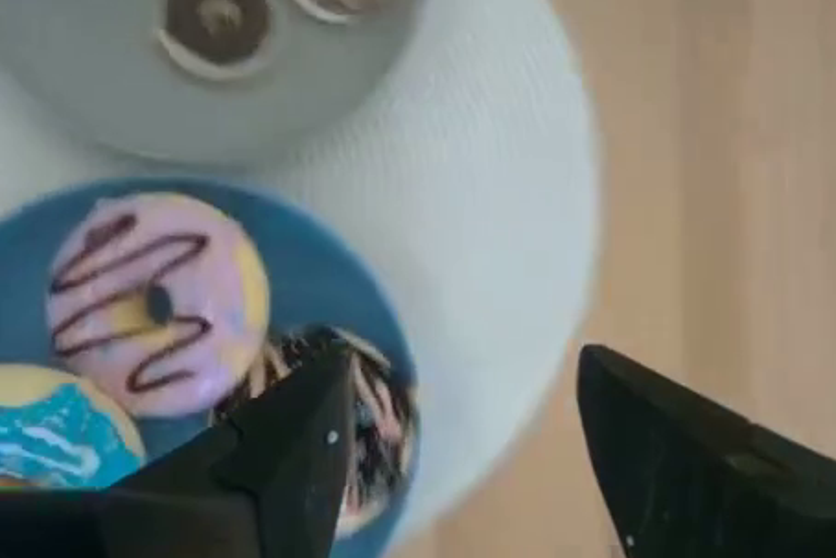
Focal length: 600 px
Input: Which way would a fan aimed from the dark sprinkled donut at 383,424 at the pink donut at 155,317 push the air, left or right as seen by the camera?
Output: Left.
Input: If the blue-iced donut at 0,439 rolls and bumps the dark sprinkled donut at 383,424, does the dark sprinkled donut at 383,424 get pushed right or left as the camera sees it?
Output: Right.
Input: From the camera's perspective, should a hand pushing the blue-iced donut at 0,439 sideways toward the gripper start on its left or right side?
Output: Left.
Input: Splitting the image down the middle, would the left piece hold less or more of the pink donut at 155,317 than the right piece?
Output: More.
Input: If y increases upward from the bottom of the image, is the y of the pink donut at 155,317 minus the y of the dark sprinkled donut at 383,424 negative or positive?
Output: Positive.
